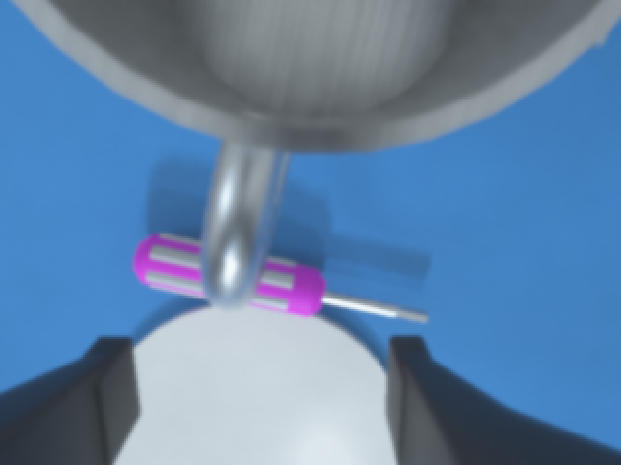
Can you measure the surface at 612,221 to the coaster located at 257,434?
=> 135 millimetres.
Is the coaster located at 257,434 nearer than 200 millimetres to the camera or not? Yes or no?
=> Yes.
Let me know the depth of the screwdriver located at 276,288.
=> 139 millimetres.
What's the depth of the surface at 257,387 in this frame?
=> 159 millimetres.
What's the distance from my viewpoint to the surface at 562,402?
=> 164 millimetres.
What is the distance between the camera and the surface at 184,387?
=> 160 millimetres.
